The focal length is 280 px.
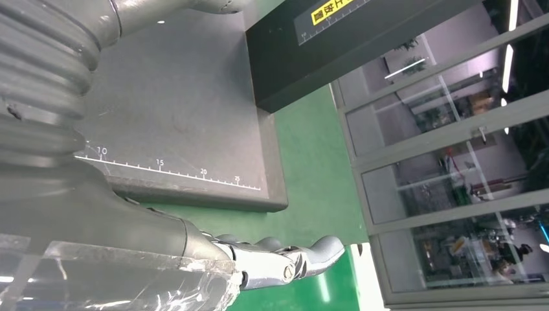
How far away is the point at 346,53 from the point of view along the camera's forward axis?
31.1 centimetres
